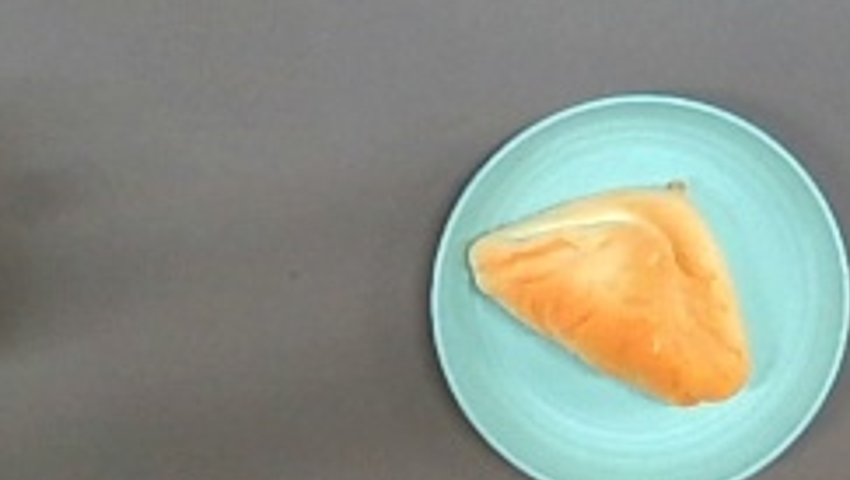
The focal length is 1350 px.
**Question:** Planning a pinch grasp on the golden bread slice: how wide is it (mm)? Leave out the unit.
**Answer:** 97

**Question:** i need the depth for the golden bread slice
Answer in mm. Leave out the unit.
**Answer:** 617

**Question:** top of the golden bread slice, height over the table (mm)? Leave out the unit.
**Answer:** 45

